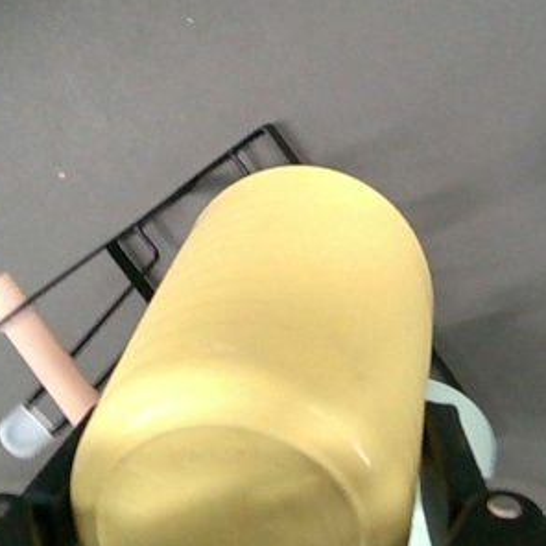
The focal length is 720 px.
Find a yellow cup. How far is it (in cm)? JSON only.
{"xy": [244, 486], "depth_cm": 11.0}
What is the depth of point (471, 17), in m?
0.365
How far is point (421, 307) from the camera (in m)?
0.153
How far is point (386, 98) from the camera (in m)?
0.386
